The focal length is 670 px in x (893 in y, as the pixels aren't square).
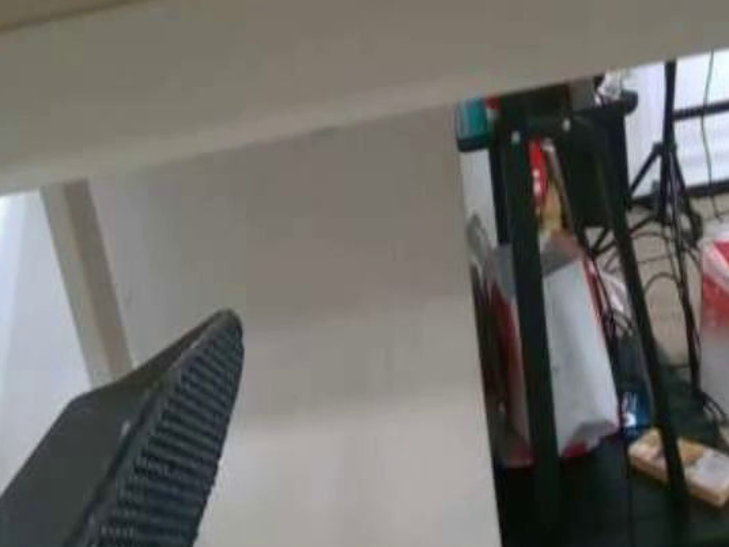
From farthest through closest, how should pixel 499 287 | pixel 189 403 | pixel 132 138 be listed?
pixel 499 287
pixel 132 138
pixel 189 403

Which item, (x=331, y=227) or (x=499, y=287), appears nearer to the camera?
(x=331, y=227)

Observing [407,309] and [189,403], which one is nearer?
[189,403]

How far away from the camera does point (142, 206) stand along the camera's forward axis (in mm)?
894

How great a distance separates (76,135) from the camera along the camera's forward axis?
26.9 cm

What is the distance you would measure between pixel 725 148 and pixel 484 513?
242.9 cm

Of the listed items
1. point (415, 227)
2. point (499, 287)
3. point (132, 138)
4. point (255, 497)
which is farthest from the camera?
point (499, 287)

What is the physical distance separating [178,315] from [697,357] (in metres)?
1.082

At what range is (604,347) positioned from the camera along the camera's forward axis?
1120 millimetres

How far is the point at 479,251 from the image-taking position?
1203mm

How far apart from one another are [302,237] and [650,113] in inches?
88.34

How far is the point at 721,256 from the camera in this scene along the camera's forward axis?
1.283 m

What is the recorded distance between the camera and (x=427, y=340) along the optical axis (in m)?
0.891

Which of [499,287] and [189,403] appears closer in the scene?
[189,403]

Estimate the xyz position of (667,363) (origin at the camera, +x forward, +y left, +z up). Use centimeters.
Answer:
(144.1, -68.8, -15.5)

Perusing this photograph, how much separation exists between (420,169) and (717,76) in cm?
243.2

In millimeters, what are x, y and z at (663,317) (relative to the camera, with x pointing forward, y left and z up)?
(1773, -834, -94)

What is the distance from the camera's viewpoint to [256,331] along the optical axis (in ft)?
2.971

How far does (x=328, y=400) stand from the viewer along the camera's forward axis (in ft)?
3.031

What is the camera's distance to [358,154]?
0.849 meters

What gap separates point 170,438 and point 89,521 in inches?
0.79

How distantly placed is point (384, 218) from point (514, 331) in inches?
14.87

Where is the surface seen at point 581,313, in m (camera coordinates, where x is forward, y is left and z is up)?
(1.111, -0.375, -0.053)
